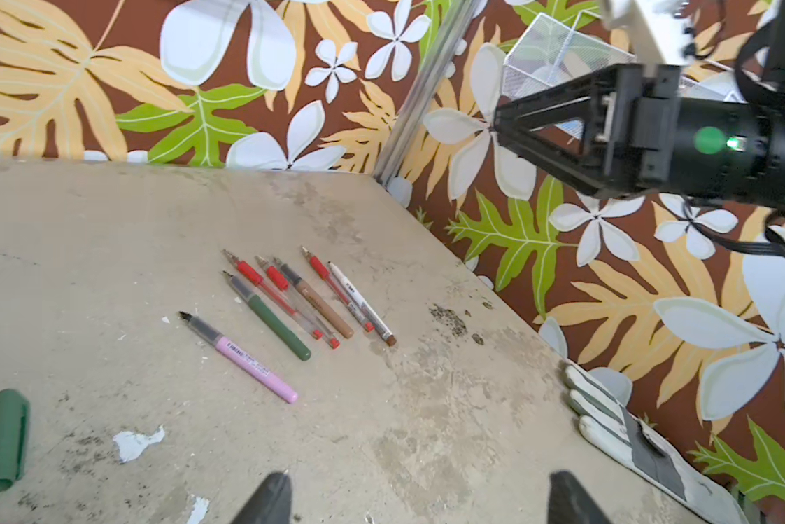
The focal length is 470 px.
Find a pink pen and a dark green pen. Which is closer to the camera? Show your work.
Pink pen: at (243, 359), depth ≈ 39.2 cm
Dark green pen: at (285, 333), depth ≈ 44.2 cm
Compare the depths: 39.2 < 44.2
Closer: pink pen
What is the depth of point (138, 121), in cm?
56.4
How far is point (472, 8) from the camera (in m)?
0.826
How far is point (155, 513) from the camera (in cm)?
28.3
